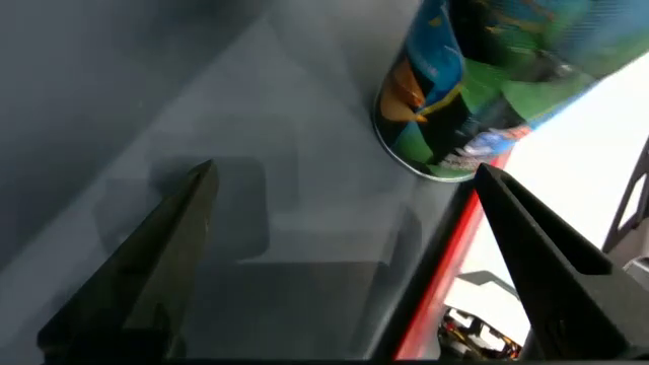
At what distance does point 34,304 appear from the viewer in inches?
5.22

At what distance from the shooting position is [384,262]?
0.152m

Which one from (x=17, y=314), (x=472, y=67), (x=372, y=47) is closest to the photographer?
(x=472, y=67)

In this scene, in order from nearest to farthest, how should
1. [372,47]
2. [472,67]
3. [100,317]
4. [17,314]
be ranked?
[100,317], [472,67], [17,314], [372,47]

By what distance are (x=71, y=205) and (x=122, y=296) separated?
3.98 inches

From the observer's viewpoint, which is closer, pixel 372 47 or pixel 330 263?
pixel 330 263

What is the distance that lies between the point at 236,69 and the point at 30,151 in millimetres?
103

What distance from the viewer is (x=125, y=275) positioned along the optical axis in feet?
0.258

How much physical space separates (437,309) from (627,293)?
8.2 cm

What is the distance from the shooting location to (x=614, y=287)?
0.251 ft

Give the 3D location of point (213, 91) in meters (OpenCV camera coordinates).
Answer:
(-0.057, -0.051, 0.173)

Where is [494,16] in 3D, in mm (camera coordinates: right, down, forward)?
(48, -49, 92)

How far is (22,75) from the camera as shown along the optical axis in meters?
0.165

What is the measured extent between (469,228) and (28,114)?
219 mm

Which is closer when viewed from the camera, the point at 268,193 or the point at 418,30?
the point at 418,30

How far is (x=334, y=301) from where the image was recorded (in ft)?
0.473

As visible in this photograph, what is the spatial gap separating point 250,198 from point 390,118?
7.6cm

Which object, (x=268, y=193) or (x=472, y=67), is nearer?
(x=472, y=67)

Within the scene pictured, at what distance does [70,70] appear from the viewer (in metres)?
0.168

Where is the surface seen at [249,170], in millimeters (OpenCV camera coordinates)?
(-35, -9, 160)

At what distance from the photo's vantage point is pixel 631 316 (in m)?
0.070

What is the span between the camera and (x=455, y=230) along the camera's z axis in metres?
0.161

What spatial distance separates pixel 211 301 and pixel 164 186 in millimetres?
57
